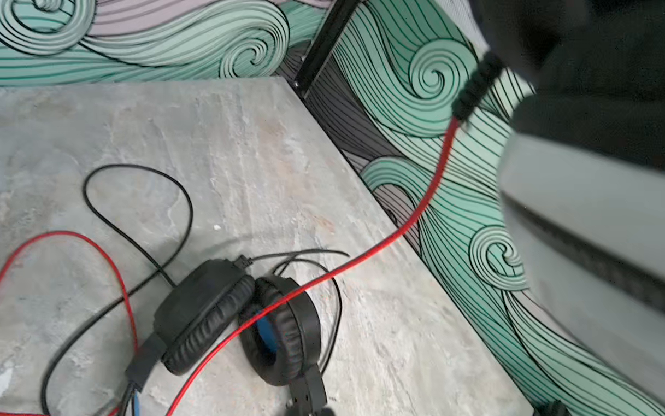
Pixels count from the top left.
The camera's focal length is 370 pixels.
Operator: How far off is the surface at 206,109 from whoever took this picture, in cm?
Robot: 57.4
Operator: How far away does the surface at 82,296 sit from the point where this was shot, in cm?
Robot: 33.6
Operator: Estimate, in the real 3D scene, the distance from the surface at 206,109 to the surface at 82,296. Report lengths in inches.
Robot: 13.0
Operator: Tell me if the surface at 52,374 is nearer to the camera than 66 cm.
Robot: yes
